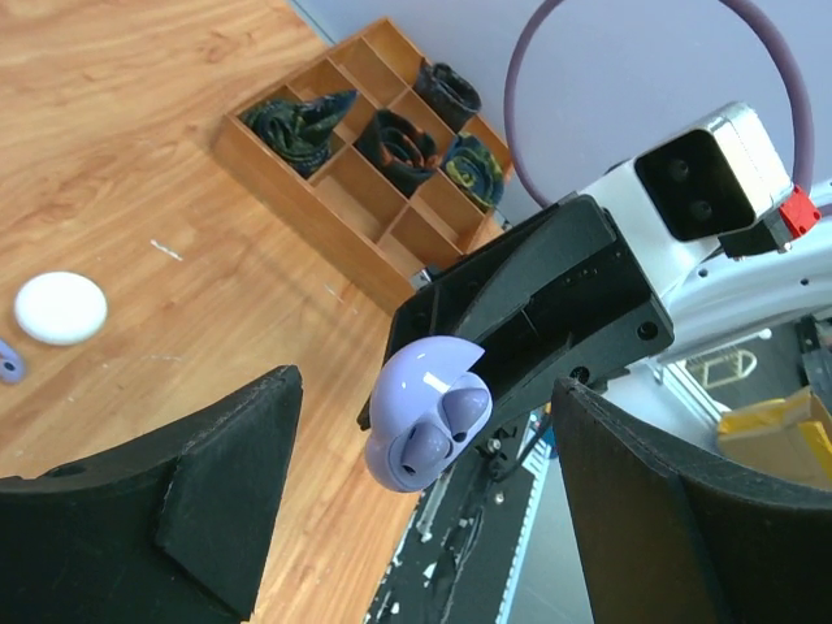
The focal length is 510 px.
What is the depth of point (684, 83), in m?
0.603
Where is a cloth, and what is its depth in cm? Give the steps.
Location: (449, 94)
Edge pixels: (421, 66), (471, 117)
Span in pixels = sqrt((471 - 421)^2 + (117 - 66)^2) = 71 px
True span: about 8.7 cm
Depth = focal length * true span / span in pixels = 510 * 8.7 / 71 = 62.5 cm
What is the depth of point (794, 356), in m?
3.198
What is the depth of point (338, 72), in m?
0.552
